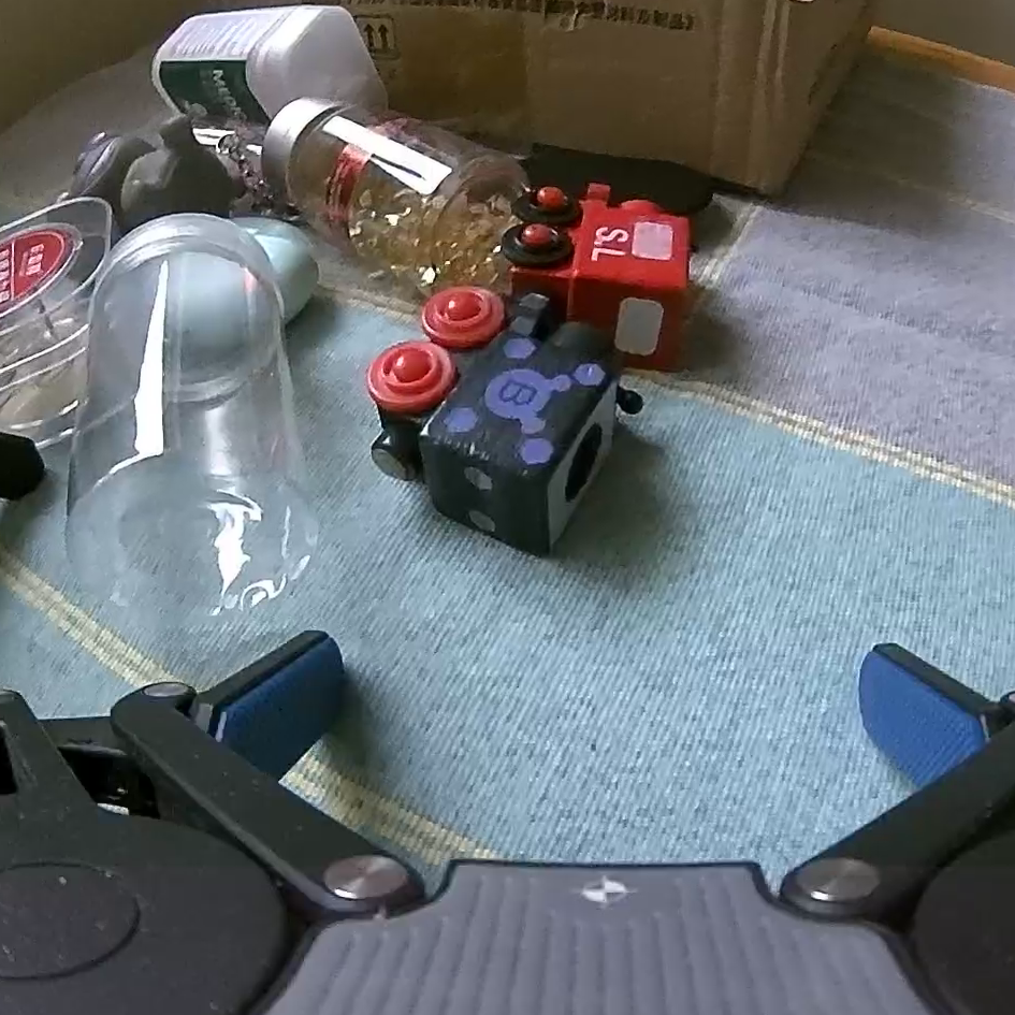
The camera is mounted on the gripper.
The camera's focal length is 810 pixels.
Q: Give me the width of the black toy train car, please.
A: 50 mm
Q: Find the distance between the cardboard box at (693, 31) and the camera.
A: 231 mm
Q: The black toy train car and the white bottle: which of them is farther from the lens?
A: the white bottle
